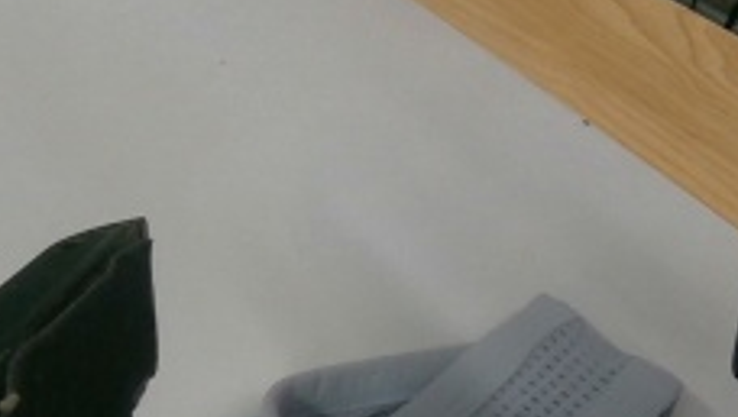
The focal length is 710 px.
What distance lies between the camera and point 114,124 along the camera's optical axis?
29.2 centimetres

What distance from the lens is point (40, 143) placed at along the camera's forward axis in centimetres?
29.0

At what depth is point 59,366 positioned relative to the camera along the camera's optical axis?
70mm

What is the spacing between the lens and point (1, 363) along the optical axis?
0.062 meters

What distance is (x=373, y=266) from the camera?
0.239m

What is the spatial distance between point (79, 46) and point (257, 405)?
0.198 meters

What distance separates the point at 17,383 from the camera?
0.063m

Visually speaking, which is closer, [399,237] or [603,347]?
[603,347]

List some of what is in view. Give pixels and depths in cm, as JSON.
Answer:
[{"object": "strip", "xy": [665, 59], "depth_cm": 30.5}]

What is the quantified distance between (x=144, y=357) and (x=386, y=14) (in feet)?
0.815

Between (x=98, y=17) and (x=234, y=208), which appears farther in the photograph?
(x=98, y=17)

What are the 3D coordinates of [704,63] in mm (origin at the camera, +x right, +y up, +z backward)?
(144, 63, -301)

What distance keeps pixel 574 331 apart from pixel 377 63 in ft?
0.488

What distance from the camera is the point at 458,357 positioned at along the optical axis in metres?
0.210

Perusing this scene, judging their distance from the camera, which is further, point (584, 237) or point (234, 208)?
point (234, 208)

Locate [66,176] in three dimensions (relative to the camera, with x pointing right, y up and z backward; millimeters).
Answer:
(-119, 13, -278)

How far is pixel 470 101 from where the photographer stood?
10.89 inches

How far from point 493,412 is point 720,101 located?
180 millimetres
